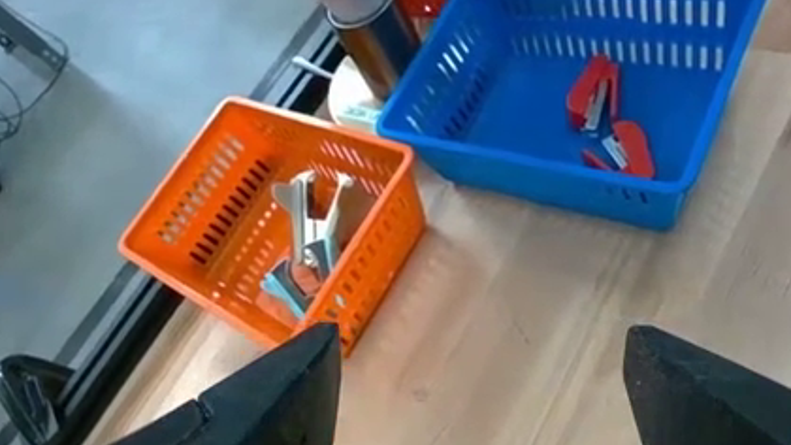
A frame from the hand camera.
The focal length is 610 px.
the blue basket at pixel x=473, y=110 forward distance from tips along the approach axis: 25.9 centimetres
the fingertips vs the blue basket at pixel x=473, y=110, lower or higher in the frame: lower
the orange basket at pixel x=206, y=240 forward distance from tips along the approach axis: 26.1 centimetres
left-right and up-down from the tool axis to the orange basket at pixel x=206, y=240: left 15.0 centimetres and down 6.3 centimetres
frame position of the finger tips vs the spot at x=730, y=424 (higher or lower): higher
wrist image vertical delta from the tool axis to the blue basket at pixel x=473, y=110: up 1.6 centimetres
